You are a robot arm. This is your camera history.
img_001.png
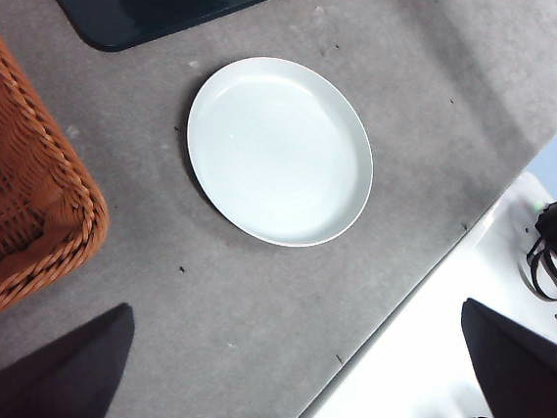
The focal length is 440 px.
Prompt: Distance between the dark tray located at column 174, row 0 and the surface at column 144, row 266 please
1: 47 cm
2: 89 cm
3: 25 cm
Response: 3: 25 cm

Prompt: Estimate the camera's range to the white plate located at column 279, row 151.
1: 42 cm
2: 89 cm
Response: 1: 42 cm

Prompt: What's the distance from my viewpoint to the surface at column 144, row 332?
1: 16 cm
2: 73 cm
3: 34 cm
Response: 3: 34 cm

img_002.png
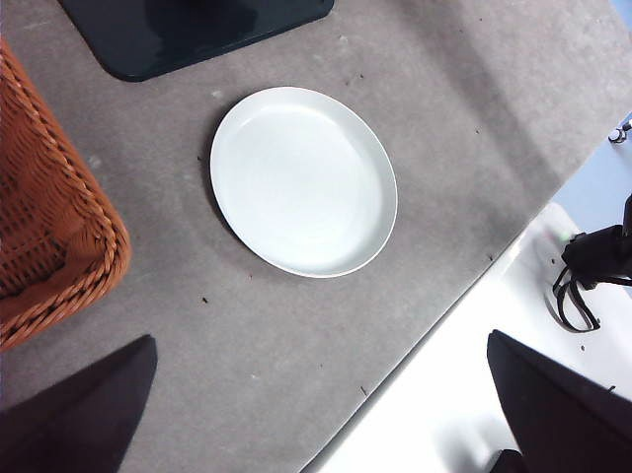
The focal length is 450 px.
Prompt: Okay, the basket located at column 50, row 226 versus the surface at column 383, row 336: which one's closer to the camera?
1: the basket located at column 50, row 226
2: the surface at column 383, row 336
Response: 1: the basket located at column 50, row 226

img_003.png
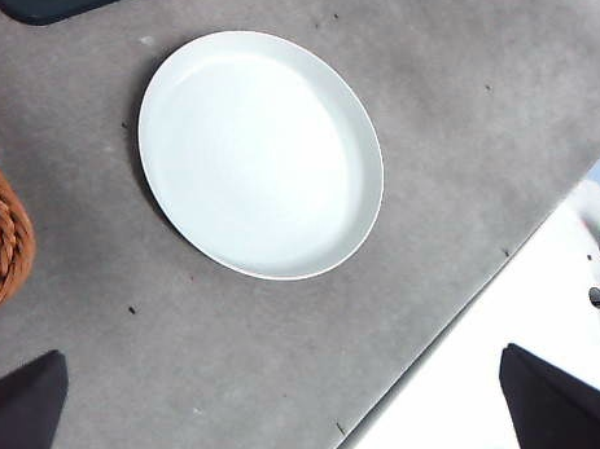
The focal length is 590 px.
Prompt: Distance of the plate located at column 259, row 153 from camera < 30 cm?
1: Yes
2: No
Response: 2: No

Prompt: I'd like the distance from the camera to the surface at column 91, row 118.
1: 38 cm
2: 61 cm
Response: 1: 38 cm

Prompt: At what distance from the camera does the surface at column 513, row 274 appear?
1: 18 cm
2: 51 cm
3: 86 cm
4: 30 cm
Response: 2: 51 cm

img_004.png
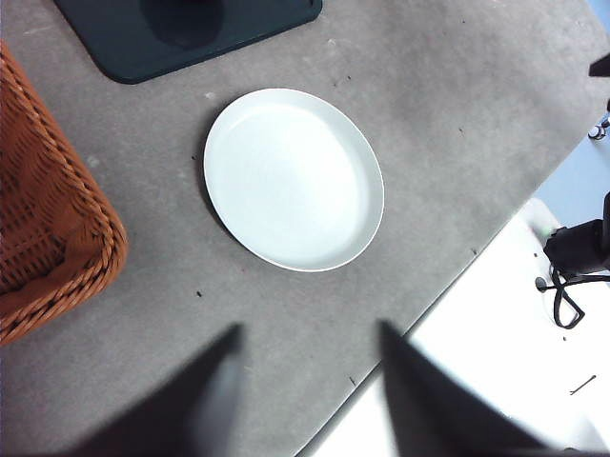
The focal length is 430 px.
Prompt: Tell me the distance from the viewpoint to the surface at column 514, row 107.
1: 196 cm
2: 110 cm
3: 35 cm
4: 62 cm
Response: 4: 62 cm

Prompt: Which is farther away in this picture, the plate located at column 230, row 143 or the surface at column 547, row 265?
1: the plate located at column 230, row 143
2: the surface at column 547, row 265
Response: 2: the surface at column 547, row 265

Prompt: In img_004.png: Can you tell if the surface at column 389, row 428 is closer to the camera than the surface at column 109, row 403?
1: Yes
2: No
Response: 2: No

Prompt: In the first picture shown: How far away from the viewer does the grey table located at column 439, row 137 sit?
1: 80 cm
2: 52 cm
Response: 2: 52 cm

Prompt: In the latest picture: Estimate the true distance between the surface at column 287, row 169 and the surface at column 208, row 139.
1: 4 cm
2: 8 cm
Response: 2: 8 cm

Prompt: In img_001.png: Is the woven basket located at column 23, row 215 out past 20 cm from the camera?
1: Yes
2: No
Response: 1: Yes

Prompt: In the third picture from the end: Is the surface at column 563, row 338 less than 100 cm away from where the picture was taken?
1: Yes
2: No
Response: 1: Yes

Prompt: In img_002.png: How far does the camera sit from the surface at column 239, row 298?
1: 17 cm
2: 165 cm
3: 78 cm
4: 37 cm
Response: 4: 37 cm

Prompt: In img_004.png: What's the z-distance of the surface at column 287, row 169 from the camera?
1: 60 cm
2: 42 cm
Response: 2: 42 cm

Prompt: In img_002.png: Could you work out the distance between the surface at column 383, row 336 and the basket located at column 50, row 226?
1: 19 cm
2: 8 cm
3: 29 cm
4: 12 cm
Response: 3: 29 cm

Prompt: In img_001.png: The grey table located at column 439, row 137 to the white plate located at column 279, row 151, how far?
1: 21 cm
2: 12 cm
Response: 1: 21 cm

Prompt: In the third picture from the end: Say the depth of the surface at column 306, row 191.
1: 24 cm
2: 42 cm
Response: 2: 42 cm

